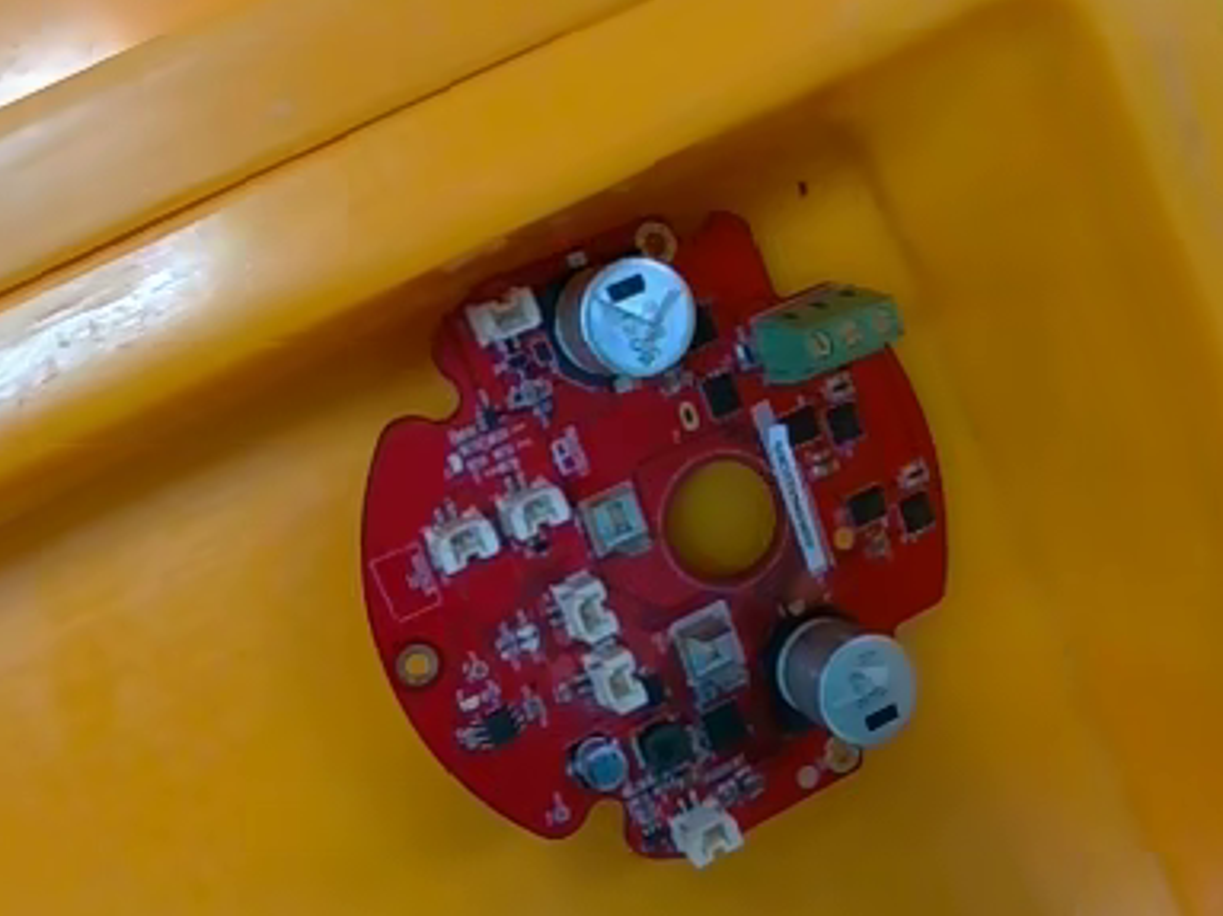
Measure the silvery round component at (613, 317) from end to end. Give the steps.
Physical size: about 1.8 cm
Edge pixels: (557, 317), (694, 317)
Size in the image = 694 - 557 = 137 px
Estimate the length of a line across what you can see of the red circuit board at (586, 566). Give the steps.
Physical size: about 9.2 cm
Edge pixels: (378, 650), (927, 431)
Size in the image = sqrt((927 - 378)^2 + (650 - 431)^2) = 591 px
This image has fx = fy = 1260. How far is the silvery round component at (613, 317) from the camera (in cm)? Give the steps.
Distance = focal length * physical size / size in the image = 1260 * 1.8 / 137 = 16.6 cm
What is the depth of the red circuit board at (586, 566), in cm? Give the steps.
Distance = focal length * physical size / size in the image = 1260 * 9.2 / 591 = 19.6 cm
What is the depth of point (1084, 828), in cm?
21.3
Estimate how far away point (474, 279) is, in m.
0.161
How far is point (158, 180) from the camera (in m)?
0.120
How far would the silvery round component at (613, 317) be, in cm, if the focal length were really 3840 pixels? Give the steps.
Distance = focal length * physical size / size in the image = 3840 * 1.8 / 137 = 50.5 cm
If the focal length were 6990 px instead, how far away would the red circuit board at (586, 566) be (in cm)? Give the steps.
Distance = focal length * physical size / size in the image = 6990 * 9.2 / 591 = 108.8 cm
